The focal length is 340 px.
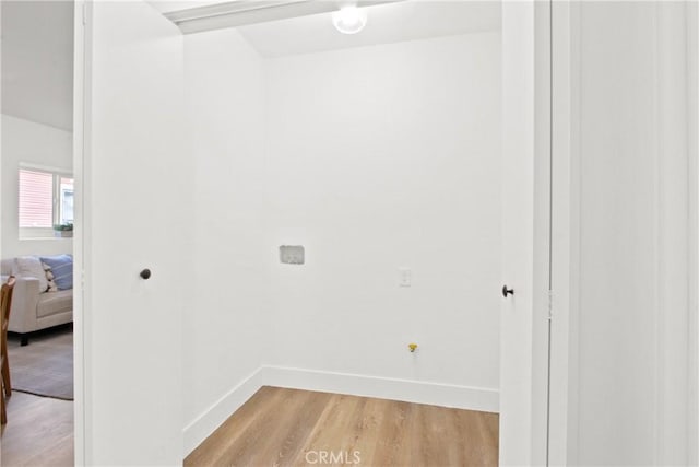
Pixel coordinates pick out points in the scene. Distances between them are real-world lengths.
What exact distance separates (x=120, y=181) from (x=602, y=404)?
158cm

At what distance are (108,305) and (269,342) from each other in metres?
1.54

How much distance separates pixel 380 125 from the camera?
238 cm

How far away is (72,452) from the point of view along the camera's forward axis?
1616 millimetres

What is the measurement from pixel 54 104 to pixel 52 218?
52 cm

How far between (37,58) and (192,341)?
1386 mm

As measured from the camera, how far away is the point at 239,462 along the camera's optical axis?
169 centimetres

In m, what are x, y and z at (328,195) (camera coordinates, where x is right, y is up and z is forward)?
(-0.15, 0.28, 2.48)

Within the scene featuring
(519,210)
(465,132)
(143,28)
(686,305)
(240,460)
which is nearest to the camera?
(686,305)

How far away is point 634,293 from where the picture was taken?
76cm

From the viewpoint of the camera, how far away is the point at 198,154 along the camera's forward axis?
1861 millimetres

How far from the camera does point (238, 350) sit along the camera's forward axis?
7.37 feet

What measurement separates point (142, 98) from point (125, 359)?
0.99 metres

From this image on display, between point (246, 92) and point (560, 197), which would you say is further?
point (246, 92)

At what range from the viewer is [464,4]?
1.95m

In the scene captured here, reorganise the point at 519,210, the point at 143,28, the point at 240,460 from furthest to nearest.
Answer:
1. the point at 240,460
2. the point at 143,28
3. the point at 519,210

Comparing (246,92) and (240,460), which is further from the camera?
(246,92)

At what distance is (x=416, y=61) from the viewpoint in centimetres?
233

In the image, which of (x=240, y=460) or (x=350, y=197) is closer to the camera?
(x=240, y=460)

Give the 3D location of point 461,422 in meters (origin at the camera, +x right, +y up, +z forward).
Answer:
(0.68, -1.15, 2.07)

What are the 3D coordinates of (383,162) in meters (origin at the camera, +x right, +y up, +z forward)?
(0.24, 0.50, 2.38)

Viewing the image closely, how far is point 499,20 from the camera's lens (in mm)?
2094

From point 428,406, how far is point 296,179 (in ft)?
5.97
